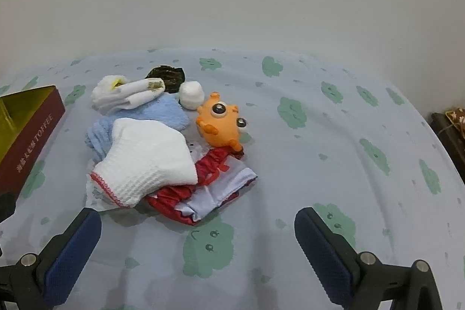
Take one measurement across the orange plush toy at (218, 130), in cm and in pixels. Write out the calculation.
Physical span ≈ 5.6 cm
Edges: (209, 145), (236, 105)
Span in pixels = √((236 - 209)² + (145 - 105)²) = 48 px
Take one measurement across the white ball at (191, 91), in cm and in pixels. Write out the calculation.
Physical span ≈ 4.3 cm
Edges: (191, 81), (191, 110)
Span in pixels = 110 - 81 = 29 px
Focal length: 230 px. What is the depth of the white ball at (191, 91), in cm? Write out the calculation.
Depth = focal length × physical span / span in pixels = 230 × 4.3 / 29 = 34.1 cm
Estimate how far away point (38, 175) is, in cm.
25.8
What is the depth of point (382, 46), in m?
0.416
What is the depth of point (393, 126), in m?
0.303
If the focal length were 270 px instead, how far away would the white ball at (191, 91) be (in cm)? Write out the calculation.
Depth = focal length × physical span / span in pixels = 270 × 4.3 / 29 = 40.0 cm
